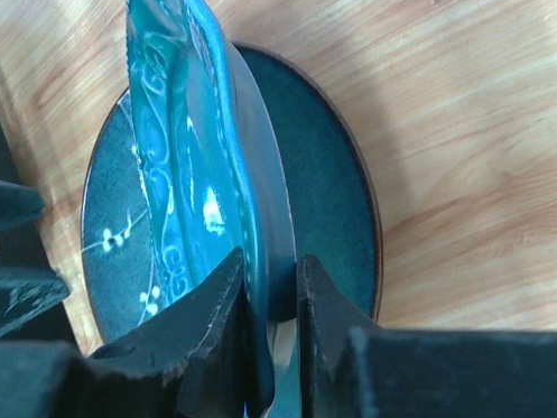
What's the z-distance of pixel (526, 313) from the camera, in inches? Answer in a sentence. In camera coordinates, pixel (526, 313) has a depth of 7.3 inches.
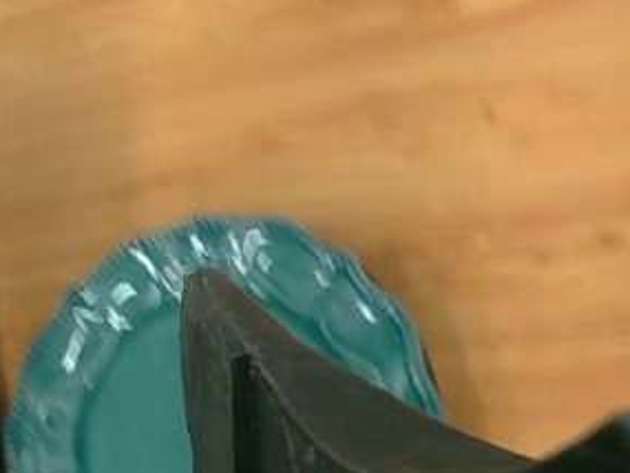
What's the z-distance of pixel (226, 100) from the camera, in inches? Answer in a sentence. In camera coordinates, pixel (226, 100) has a depth of 21.5 inches.
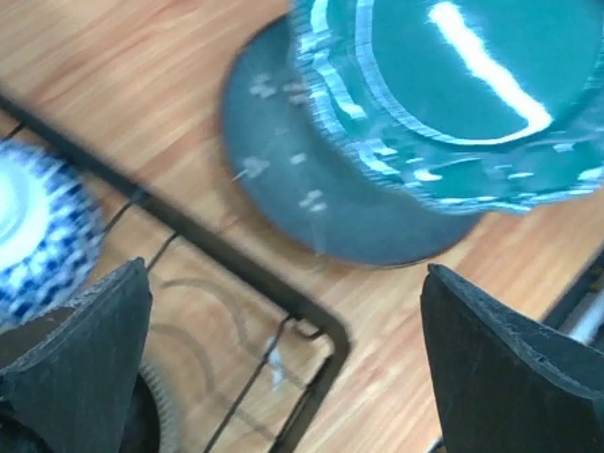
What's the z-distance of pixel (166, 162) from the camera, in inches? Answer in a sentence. In camera coordinates, pixel (166, 162) has a depth of 16.2 inches.
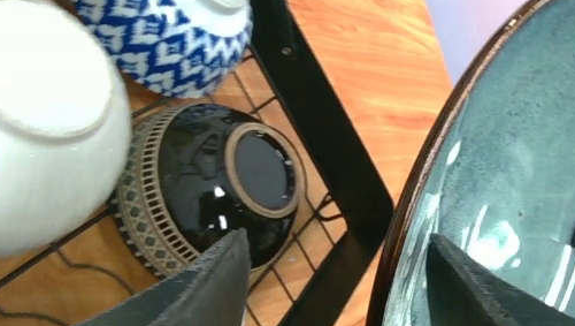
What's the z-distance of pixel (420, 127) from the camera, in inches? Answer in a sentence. In camera coordinates, pixel (420, 127) has a depth of 25.4 inches.
